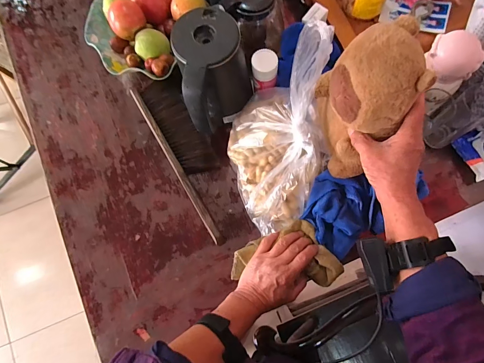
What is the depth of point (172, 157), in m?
0.545
